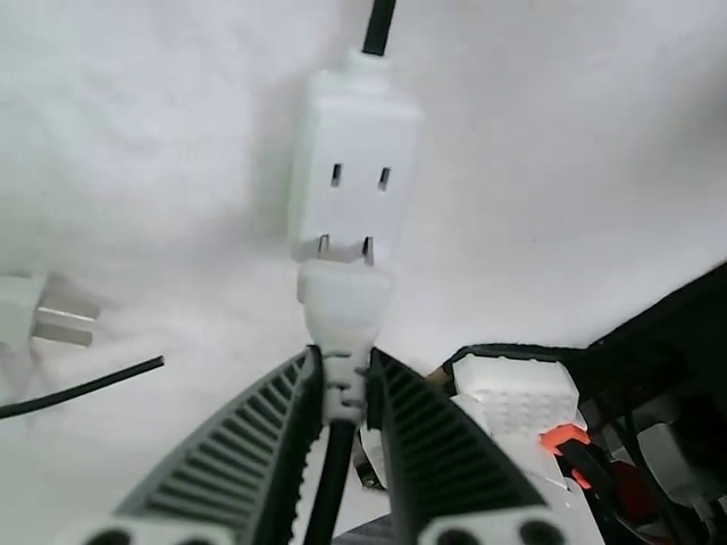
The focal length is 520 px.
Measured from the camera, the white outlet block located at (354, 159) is 12 centimetres away.
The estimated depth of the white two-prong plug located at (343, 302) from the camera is 12 centimetres.
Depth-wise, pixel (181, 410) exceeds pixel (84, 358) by 4 centimetres.
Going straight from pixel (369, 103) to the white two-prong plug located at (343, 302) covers 5 centimetres.
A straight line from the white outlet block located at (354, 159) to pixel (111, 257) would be 8 centimetres long.
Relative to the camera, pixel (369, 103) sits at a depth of 12 centimetres.
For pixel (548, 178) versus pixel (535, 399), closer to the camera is pixel (548, 178).
